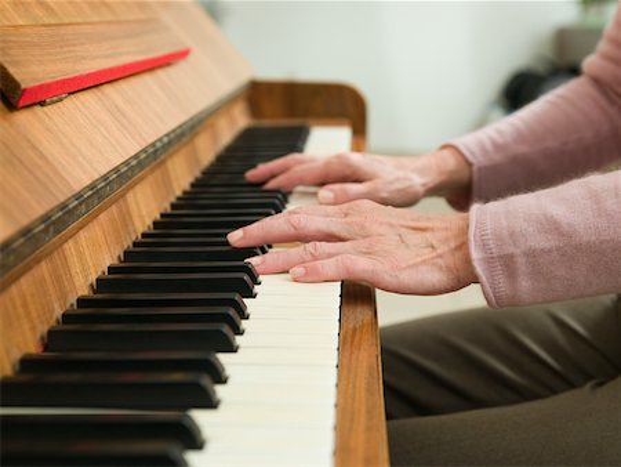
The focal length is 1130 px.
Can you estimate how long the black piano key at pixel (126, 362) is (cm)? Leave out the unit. 9.2
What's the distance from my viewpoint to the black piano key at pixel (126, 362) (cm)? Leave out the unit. 51.1
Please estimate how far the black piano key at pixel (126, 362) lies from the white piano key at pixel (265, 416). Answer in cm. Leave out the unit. 7.0
